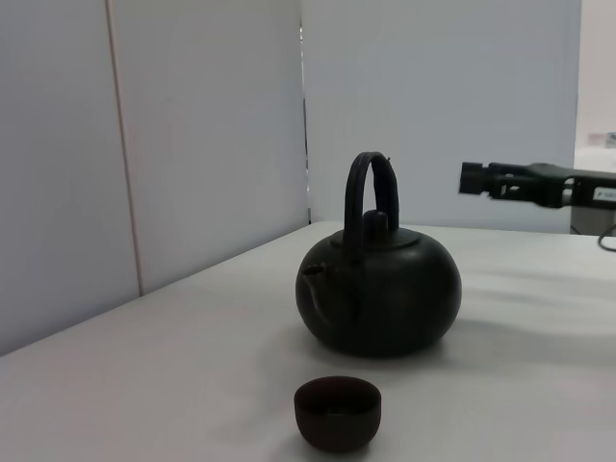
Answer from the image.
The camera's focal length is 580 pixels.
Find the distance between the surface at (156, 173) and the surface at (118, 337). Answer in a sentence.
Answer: I get 20.5 cm.
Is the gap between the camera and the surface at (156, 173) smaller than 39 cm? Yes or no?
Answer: no
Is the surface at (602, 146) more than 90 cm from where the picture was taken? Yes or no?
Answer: yes
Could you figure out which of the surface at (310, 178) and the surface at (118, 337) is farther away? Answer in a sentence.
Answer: That's the surface at (310, 178).
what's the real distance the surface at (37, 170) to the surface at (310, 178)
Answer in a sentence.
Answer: They're about 50.8 cm apart.
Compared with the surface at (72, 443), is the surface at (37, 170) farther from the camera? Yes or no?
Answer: yes
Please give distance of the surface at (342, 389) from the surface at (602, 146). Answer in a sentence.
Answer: The distance is about 200.9 cm.
